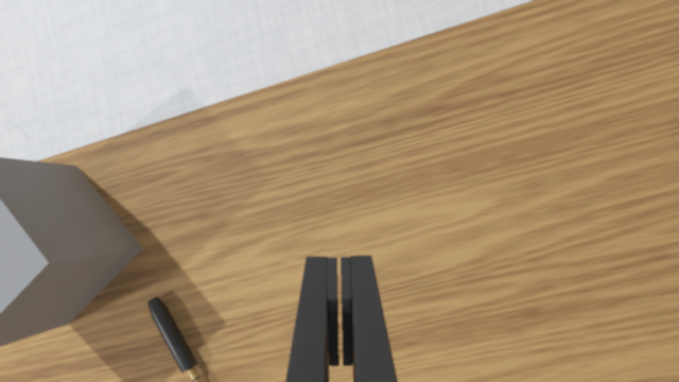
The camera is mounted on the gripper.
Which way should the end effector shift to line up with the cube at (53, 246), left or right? left
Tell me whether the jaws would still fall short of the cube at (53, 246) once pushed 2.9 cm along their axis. yes
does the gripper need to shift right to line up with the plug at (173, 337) no
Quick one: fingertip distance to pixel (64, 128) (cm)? 20.3
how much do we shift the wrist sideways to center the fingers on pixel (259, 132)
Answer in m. 0.037 left
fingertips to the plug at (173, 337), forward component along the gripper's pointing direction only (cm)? 6.7
